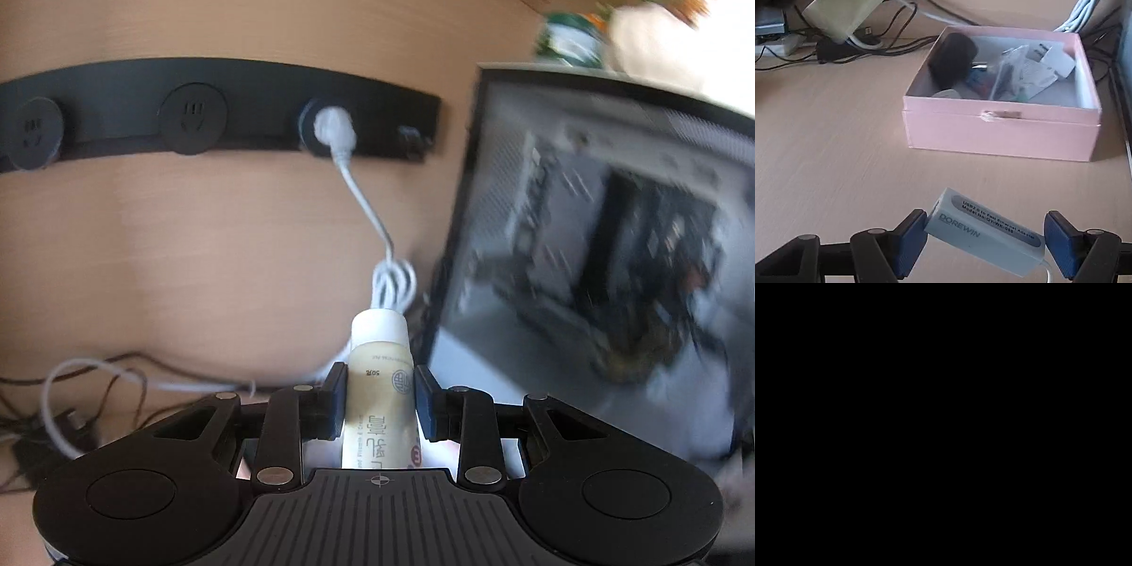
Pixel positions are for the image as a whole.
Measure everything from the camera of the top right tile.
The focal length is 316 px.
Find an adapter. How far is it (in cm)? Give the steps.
Pixel: (987, 239)
Edge pixels: (979, 259), (1001, 215)
Span in the image = sqrt((1001 - 979)**2 + (259 - 215)**2) = 49 px
Physical span ~ 2.2 cm
Depth = focal length * physical span / span in the image = 316 * 2.2 / 49 = 14.2 cm
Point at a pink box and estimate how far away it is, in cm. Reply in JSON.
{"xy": [1002, 133], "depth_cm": 31.7}
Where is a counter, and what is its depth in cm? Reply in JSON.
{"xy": [790, 160], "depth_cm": 33.4}
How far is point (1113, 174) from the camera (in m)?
0.317
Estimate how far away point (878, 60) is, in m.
0.515
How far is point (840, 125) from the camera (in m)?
0.384
